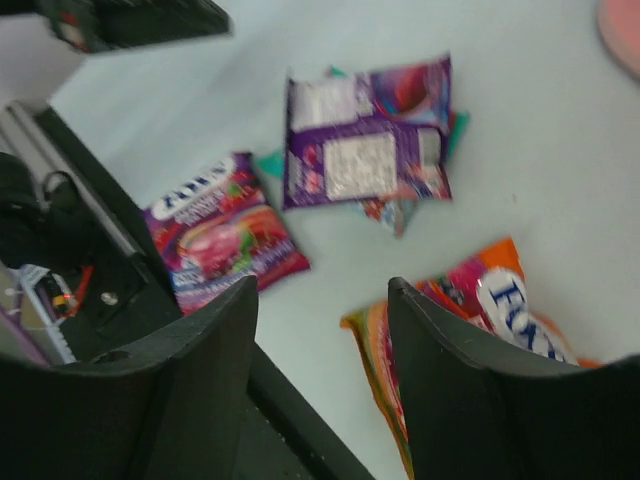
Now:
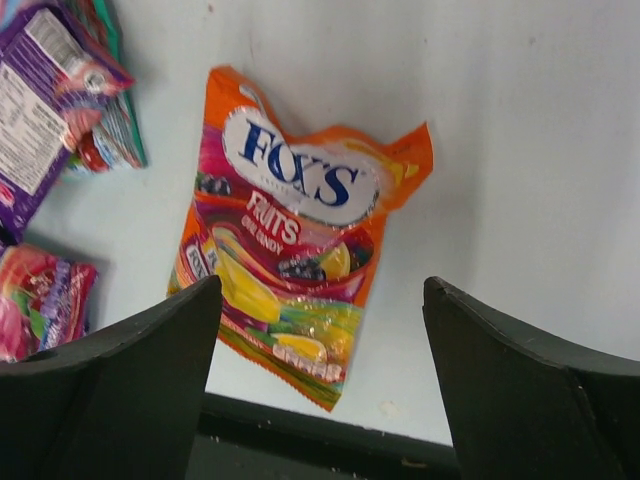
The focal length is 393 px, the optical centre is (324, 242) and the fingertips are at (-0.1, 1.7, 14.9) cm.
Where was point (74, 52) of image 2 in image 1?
[435, 162]
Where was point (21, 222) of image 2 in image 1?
[301, 203]
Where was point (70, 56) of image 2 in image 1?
[431, 161]
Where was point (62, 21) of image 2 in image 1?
[442, 142]
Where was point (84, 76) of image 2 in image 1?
[429, 176]
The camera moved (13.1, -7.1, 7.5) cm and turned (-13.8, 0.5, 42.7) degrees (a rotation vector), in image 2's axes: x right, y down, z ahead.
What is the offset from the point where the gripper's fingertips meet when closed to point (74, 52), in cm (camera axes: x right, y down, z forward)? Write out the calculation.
Match in image 1: (435, 162)
Lens distortion: small
Without the rotation = (435, 162) rotated by (13.8, -0.5, -42.7) degrees = (315, 4)
Shift in x = 315 - 74 = 241 px
Pixels from centre = 315 - 324 = -9 px
Depth = (focal length * move right - pixels from centre * move ahead) / shift = (393 * 13.1 - (-9) * 7.5) / 241 = (5148.3 - (-67.5)) / 241 = 5215.8 / 241 = 21.6 cm
Right of the camera ~ -13.9 cm
Down from the camera ~ -10.7 cm
From the fingertips = (right, down, depth) - fingertips = (-13.9, -10.7, 21.6) - (-0.1, 1.7, 14.9) = (-13.8, -12.4, 6.7) cm
If I closed now, would that point be between the fingertips? no
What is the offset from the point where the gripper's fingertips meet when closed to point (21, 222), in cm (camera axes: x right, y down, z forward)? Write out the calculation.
Match in image 1: (301, 203)
Lens distortion: small
Without the rotation = (301, 203) rotated by (13.8, -0.5, -42.7) degrees = (241, 141)
Shift in x = 241 - 21 = 220 px
Pixels from centre = 241 - 324 = -83 px
Depth = (focal length * move right - pixels from centre * move ahead) / shift = (393 * 13.1 - (-83) * 7.5) / 220 = (5148.3 - (-622.5)) / 220 = 5770.8 / 220 = 26.2 cm
Right of the camera ~ -20.6 cm
Down from the camera ~ -1.4 cm
From the fingertips = (right, down, depth) - fingertips = (-20.6, -1.4, 26.2) - (-0.1, 1.7, 14.9) = (-20.5, -3.1, 11.3) cm
If I closed now, would that point be between the fingertips? no
